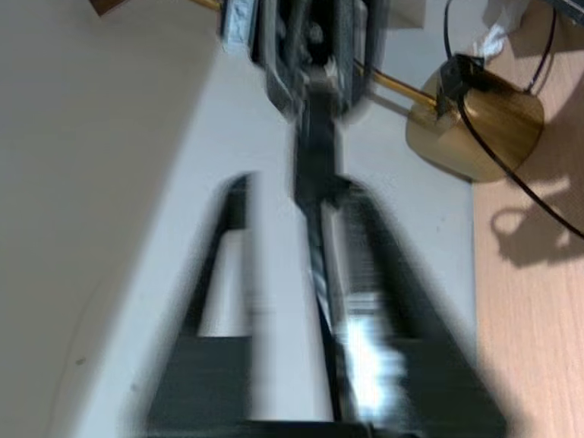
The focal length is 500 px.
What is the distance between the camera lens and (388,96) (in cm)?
62.6

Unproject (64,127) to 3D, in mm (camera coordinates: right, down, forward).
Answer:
(-207, -83, 424)

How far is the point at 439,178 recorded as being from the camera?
610 mm

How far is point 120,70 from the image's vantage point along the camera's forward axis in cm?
47.5

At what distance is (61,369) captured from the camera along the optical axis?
350 millimetres

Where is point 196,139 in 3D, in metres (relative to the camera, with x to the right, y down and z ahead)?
(-0.097, -0.080, 0.482)

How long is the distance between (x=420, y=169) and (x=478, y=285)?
15.0 cm

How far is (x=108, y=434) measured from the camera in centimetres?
34.7

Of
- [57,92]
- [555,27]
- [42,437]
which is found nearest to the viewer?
[42,437]

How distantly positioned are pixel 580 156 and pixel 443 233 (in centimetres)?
15.5

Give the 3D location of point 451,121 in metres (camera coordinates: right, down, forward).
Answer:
(0.168, -0.104, 0.533)

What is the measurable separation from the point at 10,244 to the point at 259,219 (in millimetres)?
219

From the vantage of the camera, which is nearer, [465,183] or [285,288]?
[285,288]

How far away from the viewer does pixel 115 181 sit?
0.43m

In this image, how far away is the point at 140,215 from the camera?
0.42 meters

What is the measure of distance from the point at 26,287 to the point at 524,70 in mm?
590

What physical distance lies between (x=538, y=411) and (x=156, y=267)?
0.35 meters

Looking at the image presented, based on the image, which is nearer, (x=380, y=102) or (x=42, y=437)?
(x=42, y=437)

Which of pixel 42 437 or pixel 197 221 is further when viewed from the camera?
pixel 197 221

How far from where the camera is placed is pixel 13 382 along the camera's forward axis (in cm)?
33.3

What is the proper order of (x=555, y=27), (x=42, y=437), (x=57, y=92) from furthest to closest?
1. (x=555, y=27)
2. (x=57, y=92)
3. (x=42, y=437)

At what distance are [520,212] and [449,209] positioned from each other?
80 mm

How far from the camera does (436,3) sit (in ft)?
2.31
